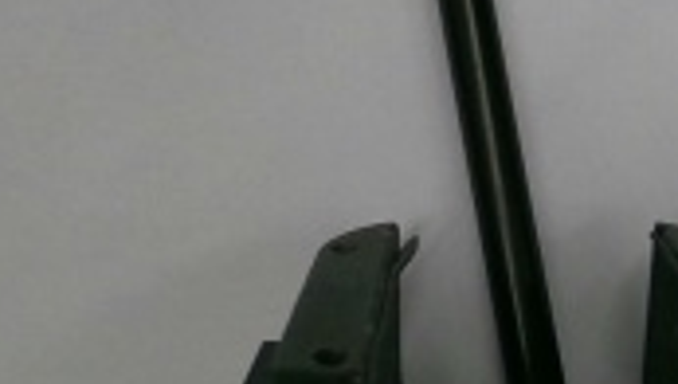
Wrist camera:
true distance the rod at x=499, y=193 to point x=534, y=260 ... 1.0 cm
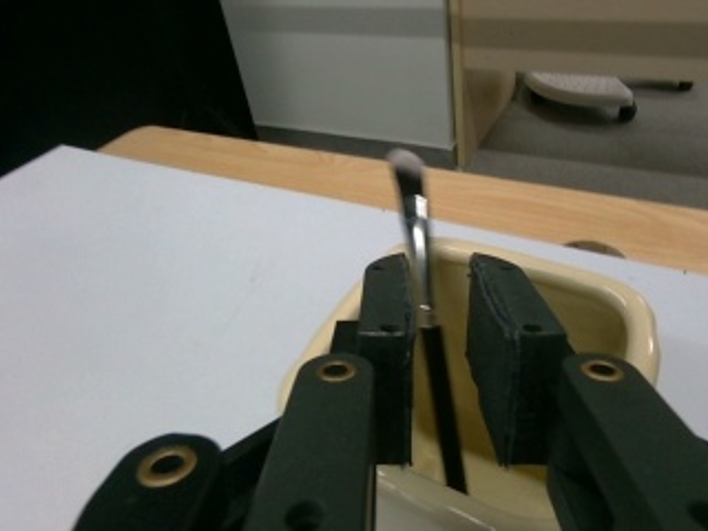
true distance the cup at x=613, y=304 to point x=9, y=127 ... 126.2 cm
